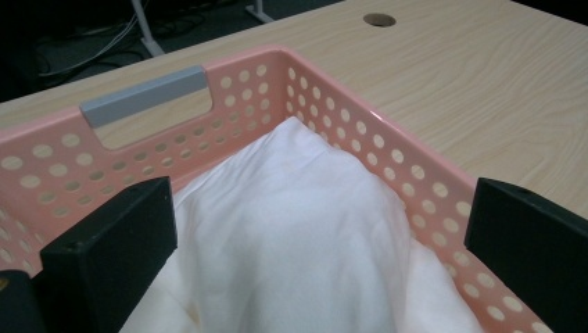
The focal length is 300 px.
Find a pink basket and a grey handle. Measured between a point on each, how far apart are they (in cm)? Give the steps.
Pink basket: at (64, 174), depth ≈ 18.9 cm
Grey handle: at (124, 103), depth ≈ 18.9 cm
Gap across the image ≈ 5.9 cm
Depth gap = 18.9 - 18.9 = 0.0 cm
Distance = √(gap across the image² + depth gap²) = √(5.9² + 0.0²) = 5.9 cm
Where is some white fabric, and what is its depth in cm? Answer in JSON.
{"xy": [298, 260], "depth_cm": 12.5}
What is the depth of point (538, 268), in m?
0.07
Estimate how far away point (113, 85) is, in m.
0.34
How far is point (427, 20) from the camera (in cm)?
46.1
